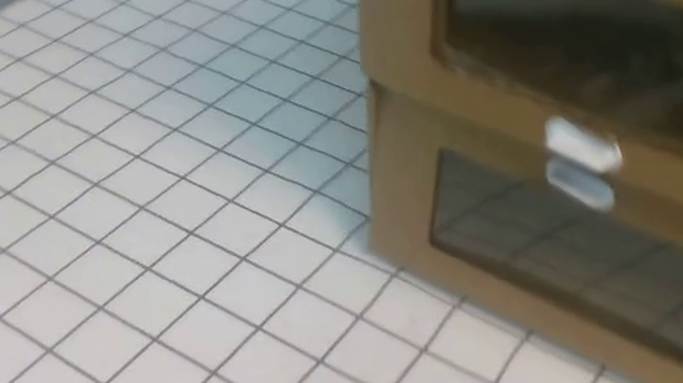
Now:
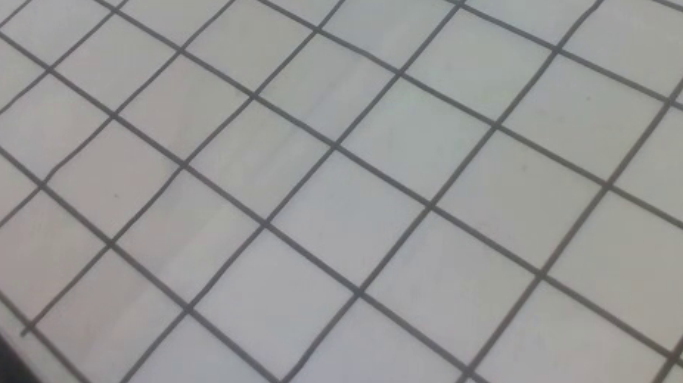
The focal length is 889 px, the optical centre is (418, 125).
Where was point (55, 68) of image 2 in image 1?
out of view
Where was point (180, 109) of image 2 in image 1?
out of view
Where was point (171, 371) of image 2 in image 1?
out of view
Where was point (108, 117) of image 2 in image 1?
out of view
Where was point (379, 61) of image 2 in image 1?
out of view
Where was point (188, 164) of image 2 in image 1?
out of view
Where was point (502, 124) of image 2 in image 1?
out of view
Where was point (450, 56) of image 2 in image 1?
out of view
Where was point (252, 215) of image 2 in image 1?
out of view
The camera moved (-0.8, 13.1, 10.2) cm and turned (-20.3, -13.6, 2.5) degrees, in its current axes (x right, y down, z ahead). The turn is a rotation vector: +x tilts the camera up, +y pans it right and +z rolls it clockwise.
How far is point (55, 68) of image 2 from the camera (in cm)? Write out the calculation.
Match in image 1: out of view, so can't triangulate
Depth by eye ≈ 39.6 cm
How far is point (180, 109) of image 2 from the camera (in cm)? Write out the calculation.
Match in image 1: out of view, so can't triangulate
Depth by eye ≈ 36.7 cm
